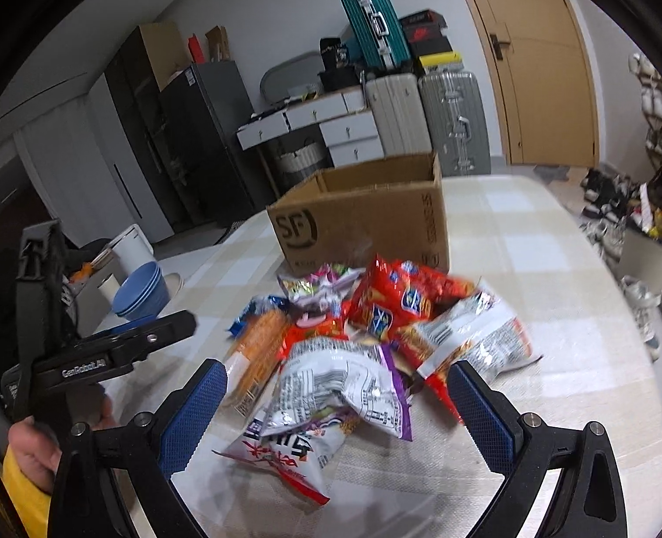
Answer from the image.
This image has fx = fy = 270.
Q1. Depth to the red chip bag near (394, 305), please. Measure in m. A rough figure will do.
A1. 0.23 m

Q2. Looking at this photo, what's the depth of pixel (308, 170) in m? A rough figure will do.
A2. 2.16 m

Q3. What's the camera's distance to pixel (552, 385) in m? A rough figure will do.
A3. 0.15 m

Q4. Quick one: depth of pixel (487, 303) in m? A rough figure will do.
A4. 0.19 m

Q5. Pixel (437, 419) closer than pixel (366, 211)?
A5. Yes

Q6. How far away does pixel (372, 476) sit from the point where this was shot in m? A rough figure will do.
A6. 0.15 m

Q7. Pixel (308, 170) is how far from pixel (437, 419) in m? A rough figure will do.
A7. 2.22 m

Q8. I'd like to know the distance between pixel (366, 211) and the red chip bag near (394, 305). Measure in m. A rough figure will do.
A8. 0.12 m

